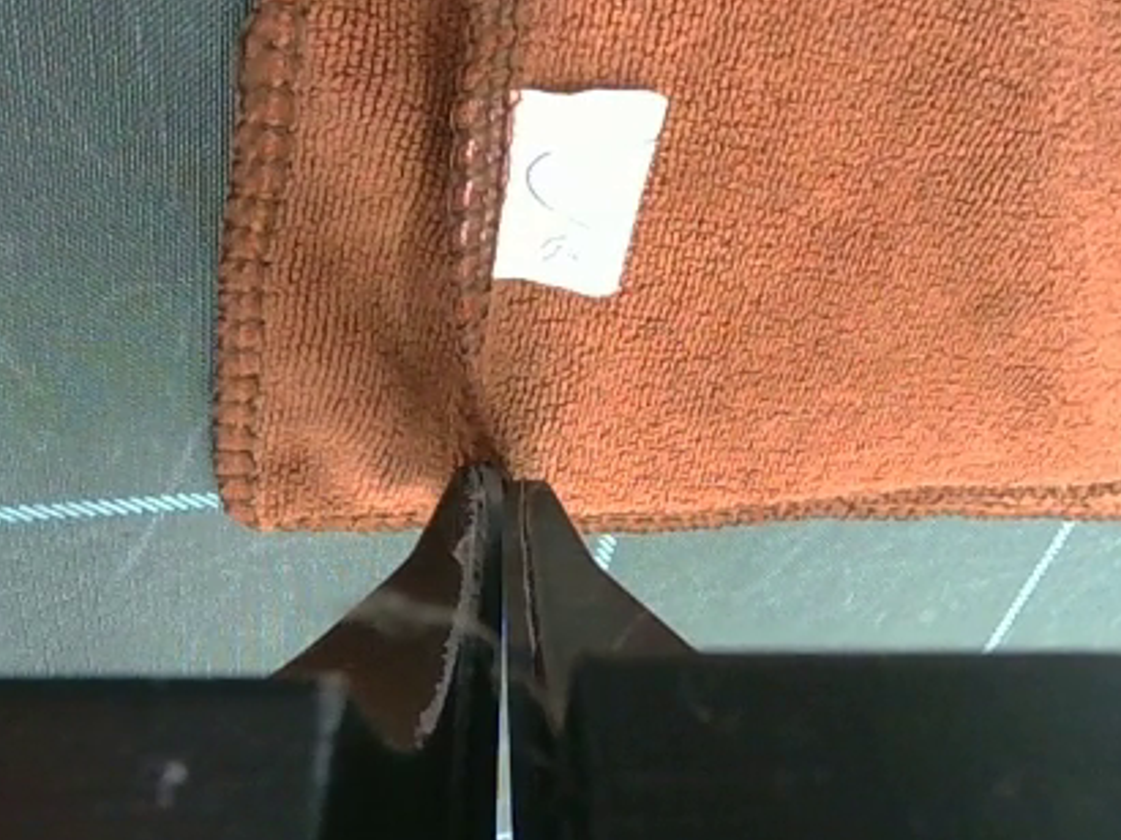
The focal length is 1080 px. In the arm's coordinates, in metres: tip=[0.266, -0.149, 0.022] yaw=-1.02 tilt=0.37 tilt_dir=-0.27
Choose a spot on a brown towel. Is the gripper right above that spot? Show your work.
Brown towel: at (1005, 6)
Where the gripper would land: (486, 460)
Offset right in the picture ≈ 0.062 m
Offset up in the picture ≈ 0.063 m
Picture right, in the arm's axes = (cos(yaw), sin(yaw)) = (cos(-1.02), sin(-1.02)) = (0.523, -0.852)
Picture up, in the arm's axes = (-sin(yaw), cos(yaw)) = (0.852, 0.523)
Move = offset right × picture right + offset up × picture up = 0.062 × (0.523, -0.852) + 0.063 × (0.852, 0.523) = (0.086, -0.020) m
Target = tip + move = (0.266, -0.149) + (0.086, -0.020) = (0.352, -0.169) m
Distance to move = √(0.086² + (-0.020)²) = 0.088 m
Lined up (within 0.02 m)? 0.088 ≥ 0.02, so no
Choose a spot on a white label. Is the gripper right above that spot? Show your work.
White label: at (582, 145)
Where the gripper would land: (486, 460)
Offset right in the picture ≈ 0.011 m
Offset up in the picture ≈ 0.051 m
Picture right, in the arm's axes = (cos(yaw), sin(yaw)) = (cos(-1.02), sin(-1.02)) = (0.523, -0.852)
Picture up, in the arm's axes = (-sin(yaw), cos(yaw)) = (0.852, 0.523)
Move = offset right × picture right + offset up × picture up = 0.011 × (0.523, -0.852) + 0.051 × (0.852, 0.523) = (0.049, 0.017) m
Target = tip + move = (0.266, -0.149) + (0.049, 0.017) = (0.315, -0.132) m
Distance to move = √(0.049² + 0.017²) = 0.052 m
Lined up (within 0.02 m)? 0.052 ≥ 0.02, so no
